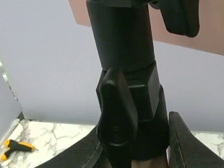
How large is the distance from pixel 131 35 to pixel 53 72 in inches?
25.17

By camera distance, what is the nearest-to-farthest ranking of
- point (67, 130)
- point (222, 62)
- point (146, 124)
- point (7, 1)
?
1. point (146, 124)
2. point (222, 62)
3. point (7, 1)
4. point (67, 130)

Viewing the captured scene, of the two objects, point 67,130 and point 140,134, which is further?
point 67,130

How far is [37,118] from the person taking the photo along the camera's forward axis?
0.842 m

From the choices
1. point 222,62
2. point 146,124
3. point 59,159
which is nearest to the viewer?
point 59,159

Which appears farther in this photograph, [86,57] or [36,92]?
[36,92]

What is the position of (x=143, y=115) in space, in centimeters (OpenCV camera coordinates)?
(1.2, 1.2, 10.8)

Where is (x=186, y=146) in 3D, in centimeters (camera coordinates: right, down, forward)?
(2.5, 2.1, 9.4)

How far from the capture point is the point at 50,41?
2.206 ft

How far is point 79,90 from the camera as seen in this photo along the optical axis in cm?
73.5

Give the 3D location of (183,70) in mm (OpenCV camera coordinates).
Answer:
(158, -31, 616)

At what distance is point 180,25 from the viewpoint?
0.088 m

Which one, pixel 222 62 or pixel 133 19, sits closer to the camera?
pixel 133 19

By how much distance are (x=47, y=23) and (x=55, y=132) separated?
272 mm

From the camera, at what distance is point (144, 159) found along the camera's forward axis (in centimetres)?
11.7

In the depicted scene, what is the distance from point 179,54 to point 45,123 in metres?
0.400

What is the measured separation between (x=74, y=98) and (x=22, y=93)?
0.147 m

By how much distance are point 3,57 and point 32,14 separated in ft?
0.527

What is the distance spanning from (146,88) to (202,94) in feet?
1.881

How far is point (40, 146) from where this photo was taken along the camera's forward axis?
2.313 feet

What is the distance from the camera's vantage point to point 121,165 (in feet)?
0.341

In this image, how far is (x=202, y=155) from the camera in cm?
8.4

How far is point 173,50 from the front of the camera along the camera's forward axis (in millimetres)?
594
